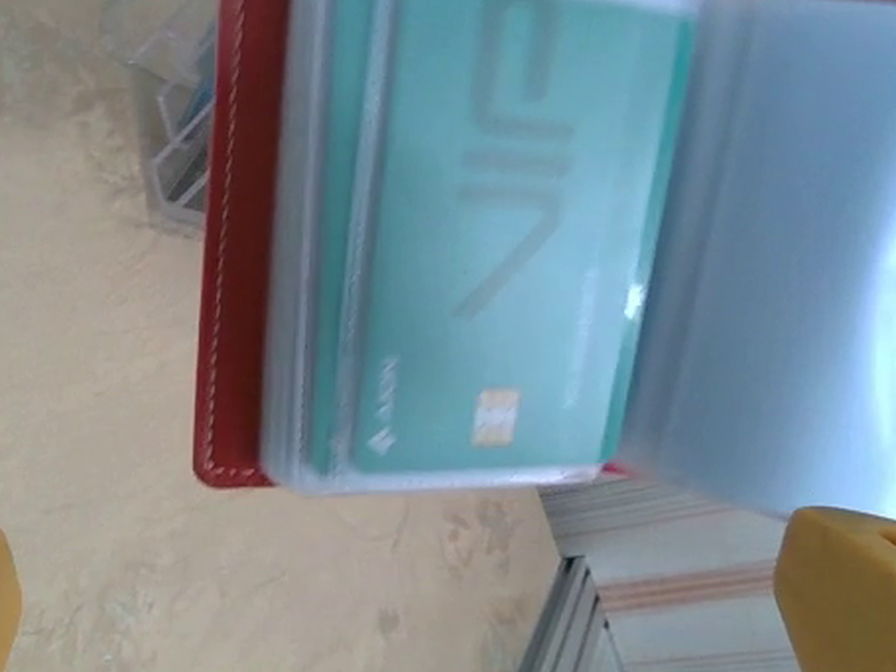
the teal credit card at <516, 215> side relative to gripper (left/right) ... right
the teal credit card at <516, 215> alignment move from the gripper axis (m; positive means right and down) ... (0.022, -0.022)
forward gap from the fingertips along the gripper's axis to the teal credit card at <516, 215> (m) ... 0.055
